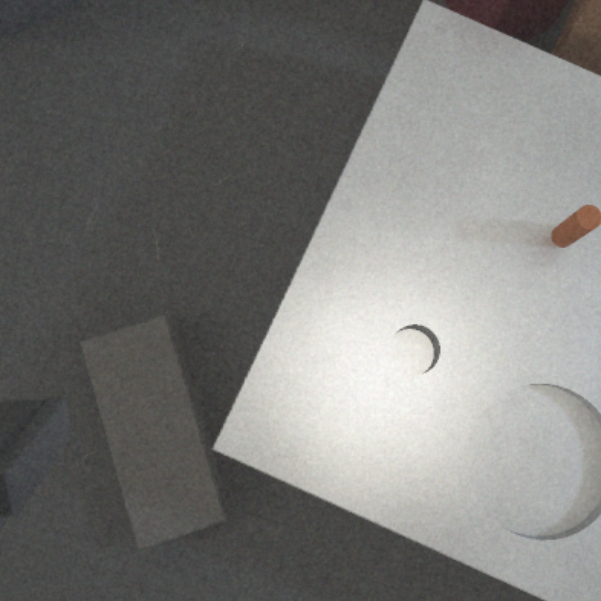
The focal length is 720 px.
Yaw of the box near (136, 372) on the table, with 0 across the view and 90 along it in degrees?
72
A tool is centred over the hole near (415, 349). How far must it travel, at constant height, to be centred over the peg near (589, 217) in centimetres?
6
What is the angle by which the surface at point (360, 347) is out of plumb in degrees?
90
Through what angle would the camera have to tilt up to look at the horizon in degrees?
81
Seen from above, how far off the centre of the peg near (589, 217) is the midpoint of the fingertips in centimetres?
8
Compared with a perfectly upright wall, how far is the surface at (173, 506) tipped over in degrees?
90
